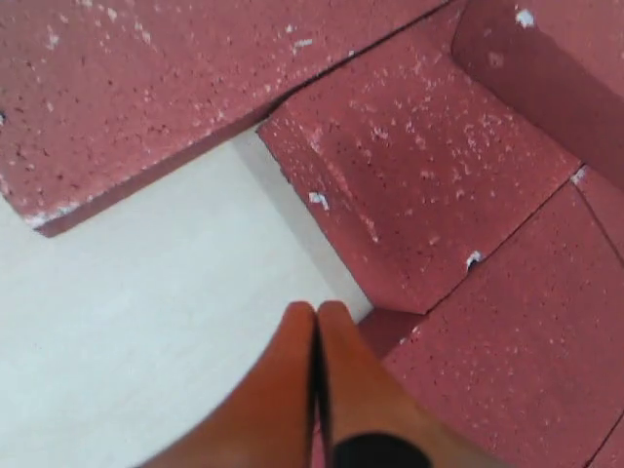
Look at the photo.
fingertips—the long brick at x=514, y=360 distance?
about 6.2 in

